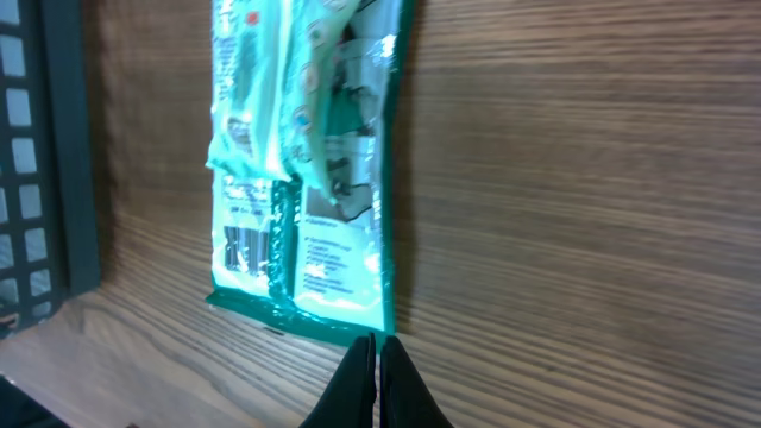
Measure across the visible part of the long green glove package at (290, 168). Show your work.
Real span ≈ 10.3 cm
Edges: (208, 165), (390, 172)
Span in the image = √((390 - 208)² + (172 - 165)²) = 182 px
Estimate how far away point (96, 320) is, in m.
0.392
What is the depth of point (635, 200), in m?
0.160
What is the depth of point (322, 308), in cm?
22.9
